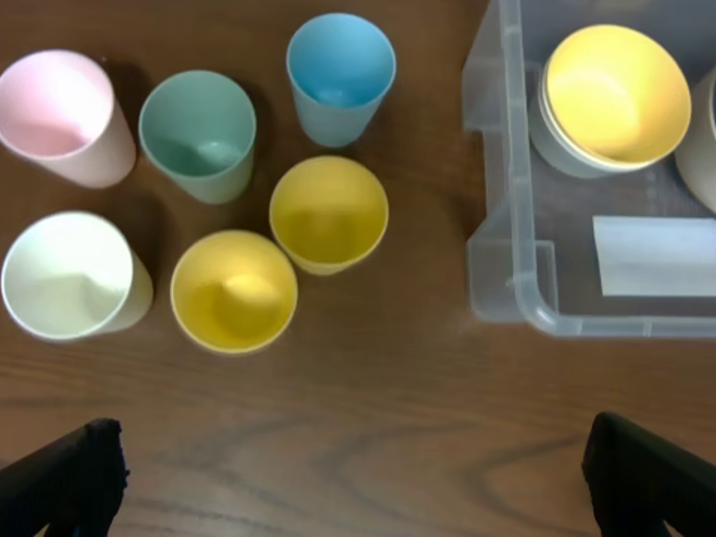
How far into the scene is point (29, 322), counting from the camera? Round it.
That's 28 cm.

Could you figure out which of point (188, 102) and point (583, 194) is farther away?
Point (583, 194) is the farther one.

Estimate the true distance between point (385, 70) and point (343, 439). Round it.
Close to 28 cm.

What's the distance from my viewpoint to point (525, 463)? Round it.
I'd estimate 38 cm.

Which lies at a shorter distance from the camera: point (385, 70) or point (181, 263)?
Point (181, 263) is in front.

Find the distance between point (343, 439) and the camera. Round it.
It's roughly 37 cm from the lens.

